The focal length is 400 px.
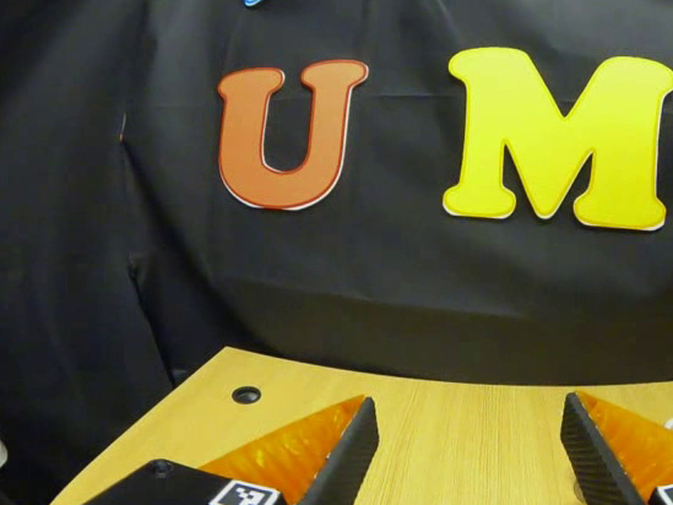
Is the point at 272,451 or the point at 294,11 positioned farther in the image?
the point at 294,11

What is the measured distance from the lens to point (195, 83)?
0.47 metres

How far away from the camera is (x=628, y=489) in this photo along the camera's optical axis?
62 millimetres

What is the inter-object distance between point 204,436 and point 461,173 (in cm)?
45.1

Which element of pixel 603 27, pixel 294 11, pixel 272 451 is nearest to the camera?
pixel 272 451

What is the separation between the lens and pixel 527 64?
12.58 inches

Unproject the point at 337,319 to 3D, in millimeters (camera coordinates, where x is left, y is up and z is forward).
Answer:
(1, -90, 466)

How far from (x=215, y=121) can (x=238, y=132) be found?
4.9cm

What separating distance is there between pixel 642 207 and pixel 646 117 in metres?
0.11

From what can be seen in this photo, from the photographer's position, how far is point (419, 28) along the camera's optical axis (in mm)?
350

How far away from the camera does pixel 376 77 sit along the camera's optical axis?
381 mm

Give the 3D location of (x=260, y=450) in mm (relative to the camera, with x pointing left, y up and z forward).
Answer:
(30, -70, 112)

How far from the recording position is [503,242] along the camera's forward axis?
14.68 inches

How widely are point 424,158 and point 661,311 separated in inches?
13.01

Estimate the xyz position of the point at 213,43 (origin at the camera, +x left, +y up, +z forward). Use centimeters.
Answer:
(19.6, 30.6, 45.1)

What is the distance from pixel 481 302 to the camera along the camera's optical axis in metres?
0.40

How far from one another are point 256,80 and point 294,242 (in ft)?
0.75

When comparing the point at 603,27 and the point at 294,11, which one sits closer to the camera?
the point at 603,27

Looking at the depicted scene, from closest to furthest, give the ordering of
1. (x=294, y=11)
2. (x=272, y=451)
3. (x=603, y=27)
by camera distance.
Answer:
(x=272, y=451) < (x=603, y=27) < (x=294, y=11)

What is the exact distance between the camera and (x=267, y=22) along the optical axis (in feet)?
1.36

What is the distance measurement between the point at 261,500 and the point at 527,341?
1.279ft

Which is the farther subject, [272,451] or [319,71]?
[319,71]

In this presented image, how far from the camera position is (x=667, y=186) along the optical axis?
0.29 meters
